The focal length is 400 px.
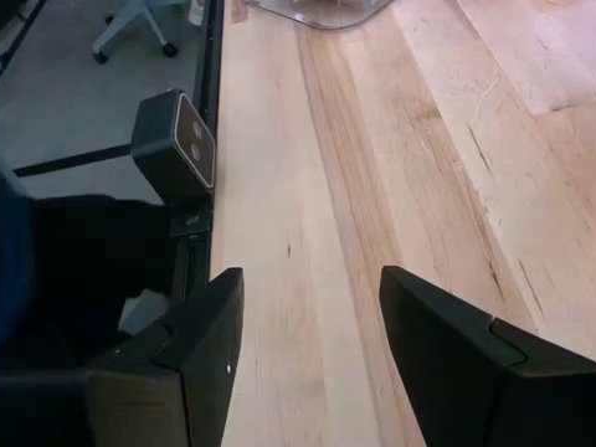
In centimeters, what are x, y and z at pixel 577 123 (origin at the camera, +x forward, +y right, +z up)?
(22.0, 14.9, 5.3)

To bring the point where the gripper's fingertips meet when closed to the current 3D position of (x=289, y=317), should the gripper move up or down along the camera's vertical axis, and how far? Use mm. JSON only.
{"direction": "down", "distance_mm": 25}

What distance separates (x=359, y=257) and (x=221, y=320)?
0.13 meters

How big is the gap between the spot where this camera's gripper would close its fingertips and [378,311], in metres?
0.08

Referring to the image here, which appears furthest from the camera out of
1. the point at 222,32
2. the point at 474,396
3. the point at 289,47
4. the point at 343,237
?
the point at 222,32

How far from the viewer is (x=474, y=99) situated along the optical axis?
245mm

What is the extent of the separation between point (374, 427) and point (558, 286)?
97mm

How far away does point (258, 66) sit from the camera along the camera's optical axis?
31.2cm

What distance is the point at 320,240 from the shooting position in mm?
210

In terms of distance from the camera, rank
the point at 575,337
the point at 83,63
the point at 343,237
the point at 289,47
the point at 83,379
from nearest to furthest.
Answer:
the point at 83,379
the point at 575,337
the point at 343,237
the point at 289,47
the point at 83,63

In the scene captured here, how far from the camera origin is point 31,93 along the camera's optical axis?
1943mm

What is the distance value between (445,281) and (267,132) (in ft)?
0.48

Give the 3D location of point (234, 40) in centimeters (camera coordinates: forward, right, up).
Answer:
(34.4, -5.5, 15.7)

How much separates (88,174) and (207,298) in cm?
160.6

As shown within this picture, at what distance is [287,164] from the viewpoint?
246 millimetres

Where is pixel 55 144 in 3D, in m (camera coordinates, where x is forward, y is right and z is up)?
(1.642, -1.017, 0.330)

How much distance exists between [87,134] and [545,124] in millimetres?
1761

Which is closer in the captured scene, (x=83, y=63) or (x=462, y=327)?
(x=462, y=327)

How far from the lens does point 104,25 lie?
86.64 inches

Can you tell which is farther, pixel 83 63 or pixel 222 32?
pixel 83 63

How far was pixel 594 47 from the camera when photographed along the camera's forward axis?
0.821 feet

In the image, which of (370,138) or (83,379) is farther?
(370,138)

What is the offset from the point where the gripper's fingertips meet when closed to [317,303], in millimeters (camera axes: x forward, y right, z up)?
(81, 3, -19)

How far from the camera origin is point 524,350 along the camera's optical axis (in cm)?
6.5

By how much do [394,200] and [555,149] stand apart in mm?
87

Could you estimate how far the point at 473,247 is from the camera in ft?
0.63

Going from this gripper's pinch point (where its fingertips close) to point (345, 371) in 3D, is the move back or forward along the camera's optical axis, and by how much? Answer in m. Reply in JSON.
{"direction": "forward", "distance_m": 0.062}
